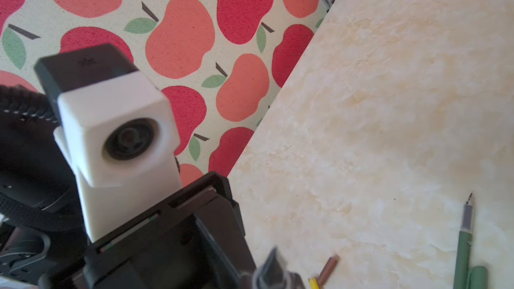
> To guide a person at the camera from the dark green pen cap at <478, 272> to the nib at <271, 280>, do I say go right or left?
Left
> Which object has less sideways clearance from the picture's left border, the dark green pen cap at <478, 272> or the nib?
The nib
> Suppose you skip the dark green pen cap at <478, 272> except when it is nearer the camera than the nib. Do you skip the dark green pen cap at <478, 272>?
Yes
> With two side-by-side cameras at this spot, which would have the smaller pixel offset between views: the dark green pen cap at <478, 272> or the nib?
The dark green pen cap
